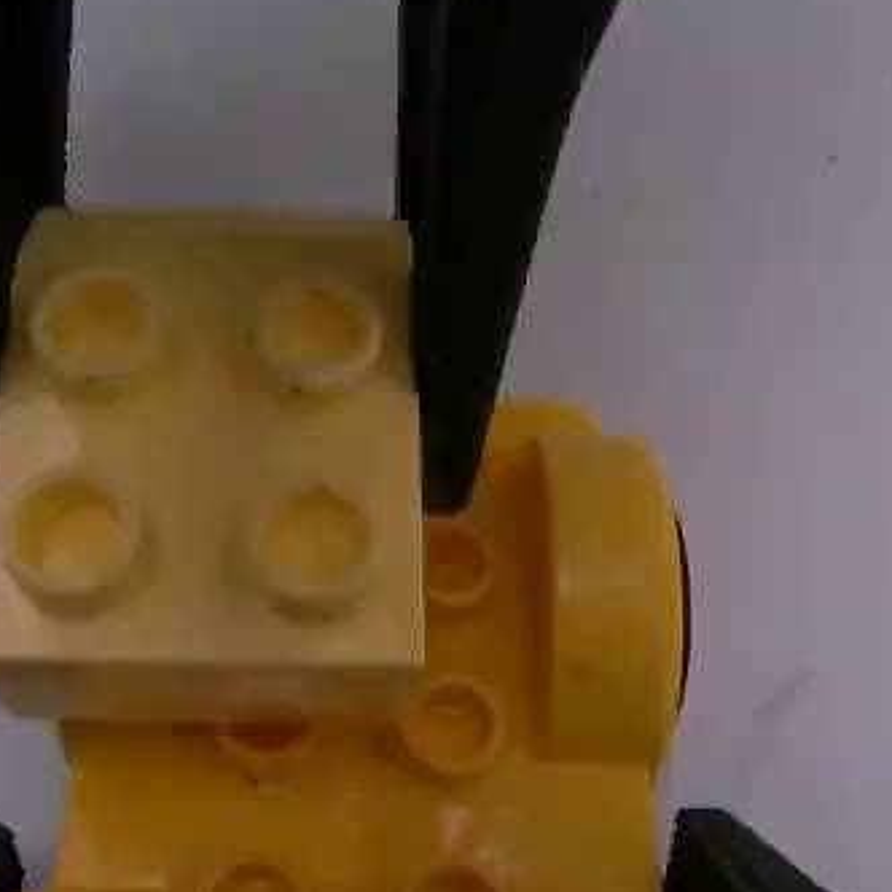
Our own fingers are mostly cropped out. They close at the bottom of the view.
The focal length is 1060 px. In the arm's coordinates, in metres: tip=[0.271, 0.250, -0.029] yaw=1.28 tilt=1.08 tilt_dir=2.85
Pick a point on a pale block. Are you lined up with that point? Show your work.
Pale block: at (200, 463)
Spot straight below the gripper: (354, 876)
Offset right in the image ≈ -0.011 m
Offset up in the image ≈ 0.020 m
Image right, in the arm's axes = (cos(yaw), sin(yaw)) = (cos(1.28), sin(1.28)) = (0.287, 0.958)
Image up, in the arm's axes = (-sin(yaw), cos(yaw)) = (-0.958, 0.287)
Move = offset right × image right + offset up × image up = -0.011 × (0.287, 0.958) + 0.020 × (-0.958, 0.287) = (-0.022, -0.005) m
Target = tip + move = (0.271, 0.250) + (-0.022, -0.005) = (0.249, 0.245) m
Length of the move = √((-0.022)² + (-0.005)²) = 0.023 m
Lined up (within 0.02 m)? 0.023 ≥ 0.02, so no
